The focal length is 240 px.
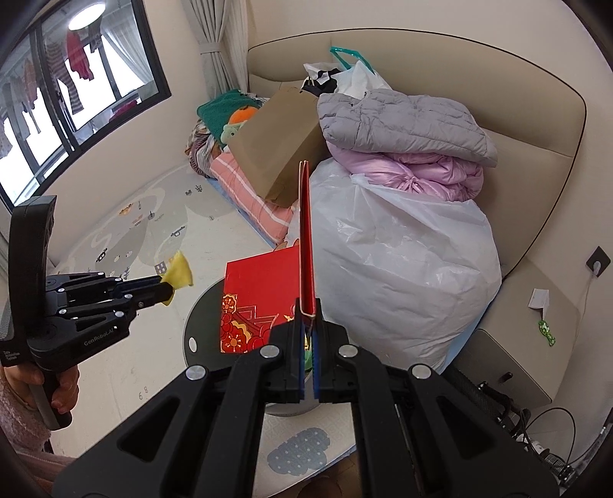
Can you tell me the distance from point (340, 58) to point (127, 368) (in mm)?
1230

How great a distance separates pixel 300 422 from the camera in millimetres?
430

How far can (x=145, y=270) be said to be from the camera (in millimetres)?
793

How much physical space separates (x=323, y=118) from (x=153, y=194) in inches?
48.37

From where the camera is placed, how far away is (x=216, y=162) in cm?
92.1

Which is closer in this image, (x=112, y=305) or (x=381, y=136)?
(x=112, y=305)

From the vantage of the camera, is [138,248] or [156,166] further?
[156,166]

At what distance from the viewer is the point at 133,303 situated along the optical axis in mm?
143

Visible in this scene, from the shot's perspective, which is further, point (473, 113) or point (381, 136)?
point (473, 113)

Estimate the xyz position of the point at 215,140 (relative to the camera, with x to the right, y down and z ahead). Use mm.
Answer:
(-462, -538, 1045)

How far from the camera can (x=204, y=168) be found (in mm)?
1078

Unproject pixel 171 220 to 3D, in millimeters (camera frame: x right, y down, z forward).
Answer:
(-638, -123, 975)

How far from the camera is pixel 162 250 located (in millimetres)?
851

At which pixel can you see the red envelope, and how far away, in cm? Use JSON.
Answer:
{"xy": [264, 295], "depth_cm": 18.1}

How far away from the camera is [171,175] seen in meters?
1.31

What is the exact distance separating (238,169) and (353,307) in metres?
0.65

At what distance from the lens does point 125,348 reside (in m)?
0.58

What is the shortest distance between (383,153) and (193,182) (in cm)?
109.5
